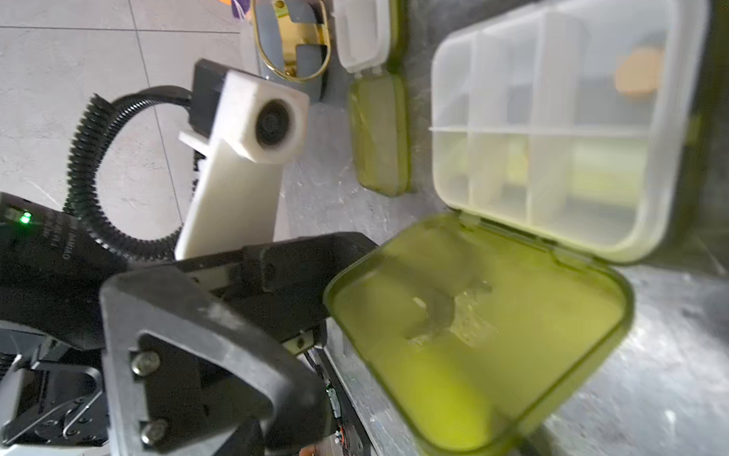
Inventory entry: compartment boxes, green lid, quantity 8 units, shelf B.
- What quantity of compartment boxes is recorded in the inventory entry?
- 8 units
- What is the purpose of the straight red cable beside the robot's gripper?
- The cable is black and coiled, not straight and red.
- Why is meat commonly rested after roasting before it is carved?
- Resting allows the juices to redistribute so that less liquid is lost when the meat is cut.
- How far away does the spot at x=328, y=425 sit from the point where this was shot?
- 99 millimeters.
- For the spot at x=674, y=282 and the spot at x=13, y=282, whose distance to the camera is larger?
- The spot at x=13, y=282.
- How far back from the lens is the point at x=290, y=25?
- 282 millimeters.
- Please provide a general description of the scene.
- A black robotic gripper is positioned beside an open compartment box with a translucent green lid and pale dividers. A smaller box of similar style lies nearby on a grey surface, and a white mount holding a camera is visible next to a coiled black cable. Grey floor tiles can be seen in the background.
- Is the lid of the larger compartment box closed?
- No, it is open.
